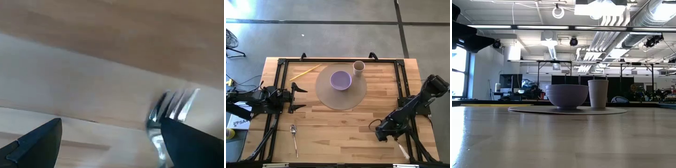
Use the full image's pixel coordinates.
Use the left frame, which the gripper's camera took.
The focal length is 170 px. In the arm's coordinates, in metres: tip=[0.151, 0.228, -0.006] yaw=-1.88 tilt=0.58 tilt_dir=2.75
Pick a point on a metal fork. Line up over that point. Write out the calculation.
Metal fork: pixel (173, 107)
Going straight down, the gripper lands at: (114, 106)
Offset right in the image ≈ 0.040 m
Offset up in the image ≈ 0.000 m
Image right, in the arm's axes = (cos(yaw), sin(yaw)) = (cos(-1.88), sin(-1.88)) = (-0.304, -0.953)
Image up, in the arm's axes = (-sin(yaw), cos(yaw)) = (0.953, -0.304)
Move = offset right × image right + offset up × image up = 0.040 × (-0.304, -0.953) + 0.000 × (0.953, -0.304) = (-0.012, -0.038) m
Target = tip + move = (0.151, 0.228) + (-0.012, -0.038) = (0.139, 0.190) m
Length of the move = √((-0.012)² + (-0.038)²) = 0.040 m
Lined up already (within 0.02 m)? 0.040 ≥ 0.02, so no
